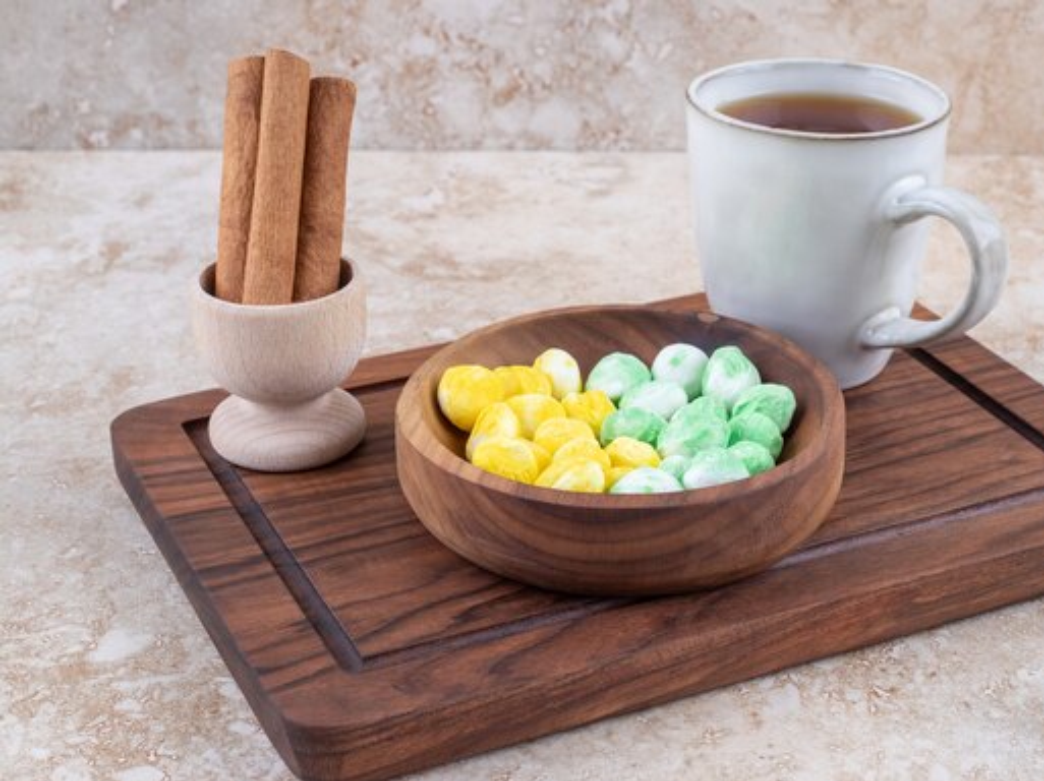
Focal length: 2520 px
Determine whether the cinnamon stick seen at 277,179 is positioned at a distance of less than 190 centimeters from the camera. yes
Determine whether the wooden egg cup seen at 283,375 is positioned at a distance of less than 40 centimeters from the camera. no
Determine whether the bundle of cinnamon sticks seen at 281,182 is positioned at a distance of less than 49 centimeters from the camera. no
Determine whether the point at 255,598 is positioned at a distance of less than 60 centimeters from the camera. no
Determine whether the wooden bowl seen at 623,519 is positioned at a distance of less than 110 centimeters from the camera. yes
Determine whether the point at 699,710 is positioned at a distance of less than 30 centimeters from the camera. no
